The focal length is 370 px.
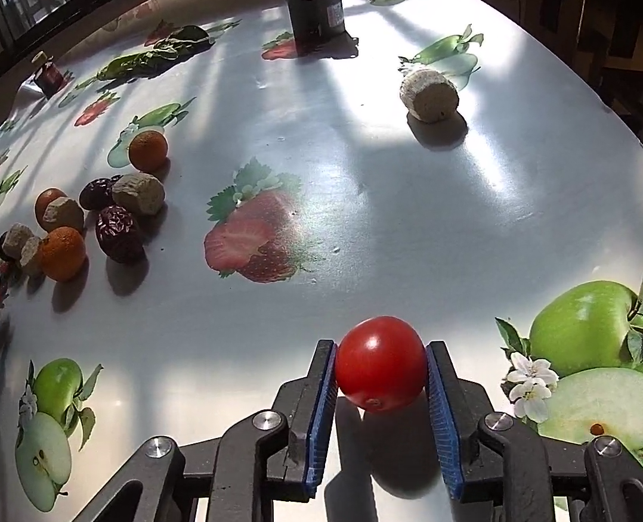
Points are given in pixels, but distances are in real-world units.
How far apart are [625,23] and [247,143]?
130.6 centimetres

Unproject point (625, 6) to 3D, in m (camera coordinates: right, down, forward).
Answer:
(0.916, -0.824, 0.632)

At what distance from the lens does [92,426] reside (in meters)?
0.14

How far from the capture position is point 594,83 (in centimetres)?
87.2

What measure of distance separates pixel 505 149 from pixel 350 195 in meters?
0.09

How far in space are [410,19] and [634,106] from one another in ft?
2.69

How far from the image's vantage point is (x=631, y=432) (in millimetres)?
84

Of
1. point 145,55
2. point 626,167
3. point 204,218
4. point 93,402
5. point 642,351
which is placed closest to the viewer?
point 642,351

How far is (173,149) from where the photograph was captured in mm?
262

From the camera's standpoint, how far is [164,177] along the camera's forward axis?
0.24 metres

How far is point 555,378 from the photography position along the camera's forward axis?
0.361 ft

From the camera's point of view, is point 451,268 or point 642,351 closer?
point 642,351

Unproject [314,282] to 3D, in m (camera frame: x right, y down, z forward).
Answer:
(-0.003, 0.009, 0.164)

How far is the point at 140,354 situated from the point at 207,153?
0.15m

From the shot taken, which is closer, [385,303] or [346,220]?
[385,303]

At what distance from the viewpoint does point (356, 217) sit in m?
0.18

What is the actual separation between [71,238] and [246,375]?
0.507 ft

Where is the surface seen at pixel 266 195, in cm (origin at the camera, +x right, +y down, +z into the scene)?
(-3.1, -3.7, 20.4)

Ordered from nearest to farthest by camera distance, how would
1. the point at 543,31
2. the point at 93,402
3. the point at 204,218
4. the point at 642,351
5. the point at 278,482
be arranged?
the point at 278,482, the point at 642,351, the point at 93,402, the point at 204,218, the point at 543,31

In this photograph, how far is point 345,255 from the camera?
169 millimetres

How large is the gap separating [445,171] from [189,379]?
165 millimetres

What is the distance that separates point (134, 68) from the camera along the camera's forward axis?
42.0 centimetres
